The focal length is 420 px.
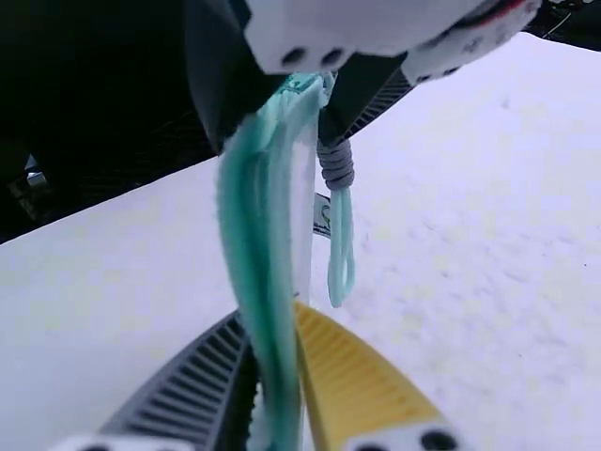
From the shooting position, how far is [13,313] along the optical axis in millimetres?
378

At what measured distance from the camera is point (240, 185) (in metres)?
0.116

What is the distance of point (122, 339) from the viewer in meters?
0.342

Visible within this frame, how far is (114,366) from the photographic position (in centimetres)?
32.4

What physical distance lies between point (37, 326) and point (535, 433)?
0.382 m

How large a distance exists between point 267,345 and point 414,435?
4.9cm

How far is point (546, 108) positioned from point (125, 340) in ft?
1.767

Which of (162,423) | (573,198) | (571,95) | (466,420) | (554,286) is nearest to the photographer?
(162,423)

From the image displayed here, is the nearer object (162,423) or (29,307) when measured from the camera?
(162,423)

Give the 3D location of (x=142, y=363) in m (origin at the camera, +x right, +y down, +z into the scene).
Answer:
(-0.120, 0.103, 0.323)

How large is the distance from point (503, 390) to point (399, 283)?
108mm

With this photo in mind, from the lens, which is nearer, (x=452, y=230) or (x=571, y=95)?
(x=452, y=230)

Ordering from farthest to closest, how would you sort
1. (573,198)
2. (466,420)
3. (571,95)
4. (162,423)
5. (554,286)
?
(571,95) → (573,198) → (554,286) → (466,420) → (162,423)

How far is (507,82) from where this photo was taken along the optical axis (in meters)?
0.596

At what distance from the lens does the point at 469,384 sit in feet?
0.914

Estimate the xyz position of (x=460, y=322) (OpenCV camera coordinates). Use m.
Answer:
(0.118, 0.071, 0.315)

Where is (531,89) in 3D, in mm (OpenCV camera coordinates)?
(311, -183, 571)

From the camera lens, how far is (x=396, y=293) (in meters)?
0.342

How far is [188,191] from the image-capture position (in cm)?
48.8

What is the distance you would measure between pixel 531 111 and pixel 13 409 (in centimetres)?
61.0

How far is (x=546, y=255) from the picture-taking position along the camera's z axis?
0.353m

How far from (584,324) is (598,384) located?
4.7 centimetres
